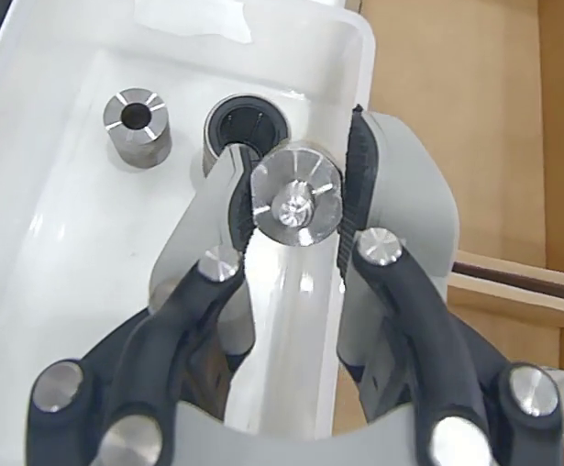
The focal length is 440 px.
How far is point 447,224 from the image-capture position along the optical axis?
0.319 feet

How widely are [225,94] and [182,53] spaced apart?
0.04 m

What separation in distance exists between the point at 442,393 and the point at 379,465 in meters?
0.01

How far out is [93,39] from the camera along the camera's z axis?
31.6 centimetres

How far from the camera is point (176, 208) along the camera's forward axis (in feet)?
1.04

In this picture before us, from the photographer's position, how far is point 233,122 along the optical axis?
0.27 meters

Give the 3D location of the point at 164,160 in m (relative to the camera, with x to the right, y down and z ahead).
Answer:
(-0.086, -0.051, 0.319)

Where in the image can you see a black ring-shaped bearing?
(248, 124)

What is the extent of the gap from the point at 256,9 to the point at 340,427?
0.28 metres

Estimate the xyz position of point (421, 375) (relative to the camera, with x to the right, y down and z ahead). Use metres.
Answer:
(0.022, 0.022, 0.072)

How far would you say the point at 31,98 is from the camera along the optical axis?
271 mm

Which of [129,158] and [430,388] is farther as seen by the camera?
[129,158]

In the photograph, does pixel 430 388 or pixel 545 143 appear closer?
pixel 430 388

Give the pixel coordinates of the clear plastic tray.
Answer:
[20, 49]

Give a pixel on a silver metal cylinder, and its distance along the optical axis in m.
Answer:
[295, 208], 0.122 m

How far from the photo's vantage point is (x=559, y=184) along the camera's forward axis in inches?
13.79

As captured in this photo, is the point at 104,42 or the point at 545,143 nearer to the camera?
the point at 104,42

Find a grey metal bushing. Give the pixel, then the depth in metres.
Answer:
(138, 127), 0.283 metres

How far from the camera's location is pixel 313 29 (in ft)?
0.87

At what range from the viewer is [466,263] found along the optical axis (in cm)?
27.3

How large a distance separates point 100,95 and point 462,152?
0.29 meters
